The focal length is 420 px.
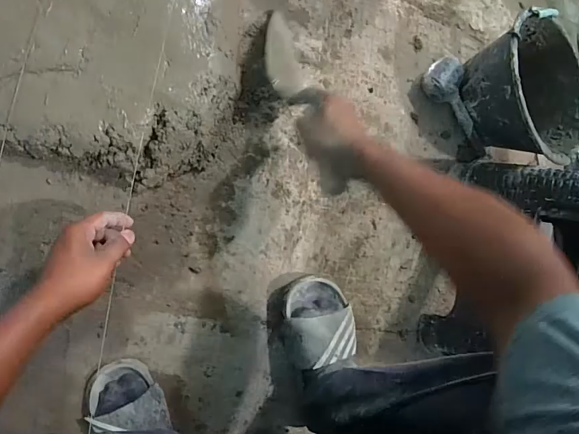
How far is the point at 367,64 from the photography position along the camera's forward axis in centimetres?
67.2

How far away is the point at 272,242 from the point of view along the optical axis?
62.7 cm

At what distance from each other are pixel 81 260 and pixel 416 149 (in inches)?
22.79

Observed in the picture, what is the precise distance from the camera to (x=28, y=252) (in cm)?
49.0

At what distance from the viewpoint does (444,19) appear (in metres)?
0.75

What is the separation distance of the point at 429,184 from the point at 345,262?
303 millimetres

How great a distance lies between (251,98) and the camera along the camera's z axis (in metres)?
0.60

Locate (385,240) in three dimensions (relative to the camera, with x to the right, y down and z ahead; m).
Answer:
(0.168, 0.043, 0.707)

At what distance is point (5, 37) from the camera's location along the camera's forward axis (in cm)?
42.2

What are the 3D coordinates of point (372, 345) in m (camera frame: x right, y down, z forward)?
(0.157, 0.230, 0.718)

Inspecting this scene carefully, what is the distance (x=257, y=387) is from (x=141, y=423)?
0.20 m

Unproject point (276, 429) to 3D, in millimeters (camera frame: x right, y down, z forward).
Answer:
(-3, 368, 660)

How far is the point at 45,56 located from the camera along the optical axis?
1.460 feet

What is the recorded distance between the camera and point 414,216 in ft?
1.36

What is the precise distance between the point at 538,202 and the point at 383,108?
12.16 inches

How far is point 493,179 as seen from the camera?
0.66 meters

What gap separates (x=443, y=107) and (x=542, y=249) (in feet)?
1.74
